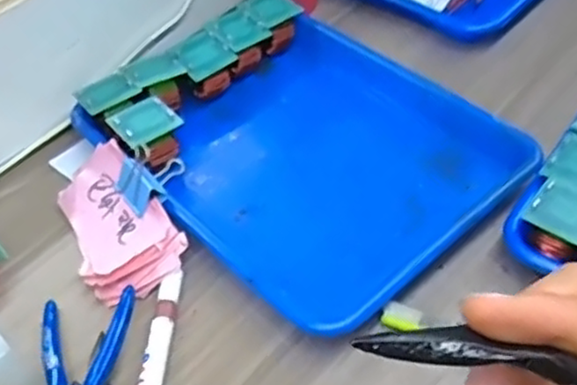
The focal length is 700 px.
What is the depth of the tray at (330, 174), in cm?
56.1
